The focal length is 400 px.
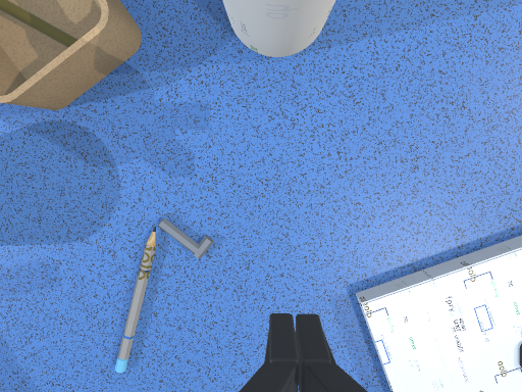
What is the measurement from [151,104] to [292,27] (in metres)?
0.12

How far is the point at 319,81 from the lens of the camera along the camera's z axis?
27.3cm

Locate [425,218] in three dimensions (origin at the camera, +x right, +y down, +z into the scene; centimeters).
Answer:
(11.6, 1.6, 28.4)

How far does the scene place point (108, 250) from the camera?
29.3cm

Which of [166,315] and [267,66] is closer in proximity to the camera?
[267,66]

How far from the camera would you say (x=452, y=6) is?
26.4 centimetres

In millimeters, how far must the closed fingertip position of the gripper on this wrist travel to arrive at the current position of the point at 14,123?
252

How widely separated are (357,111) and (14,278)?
0.904ft

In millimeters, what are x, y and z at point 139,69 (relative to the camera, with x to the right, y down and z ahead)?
(-82, -86, 274)

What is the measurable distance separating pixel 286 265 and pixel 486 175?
152mm

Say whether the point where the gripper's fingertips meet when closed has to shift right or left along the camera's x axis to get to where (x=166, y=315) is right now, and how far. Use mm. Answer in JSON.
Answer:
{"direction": "left", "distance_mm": 82}

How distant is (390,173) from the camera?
0.919ft

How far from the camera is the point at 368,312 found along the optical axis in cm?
27.5

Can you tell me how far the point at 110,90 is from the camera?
27.7cm

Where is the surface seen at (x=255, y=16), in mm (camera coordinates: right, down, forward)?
(-3, -83, 186)

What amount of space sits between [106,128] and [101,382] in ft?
0.63

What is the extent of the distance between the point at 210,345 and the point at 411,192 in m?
0.18

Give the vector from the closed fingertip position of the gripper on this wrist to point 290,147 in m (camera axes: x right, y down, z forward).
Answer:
(0.008, -0.083, 0.136)

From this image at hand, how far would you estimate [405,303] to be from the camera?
0.896ft

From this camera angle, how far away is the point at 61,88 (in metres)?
0.25

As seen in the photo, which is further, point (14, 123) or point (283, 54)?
point (14, 123)

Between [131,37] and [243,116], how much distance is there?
0.09 metres

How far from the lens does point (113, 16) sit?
223 millimetres
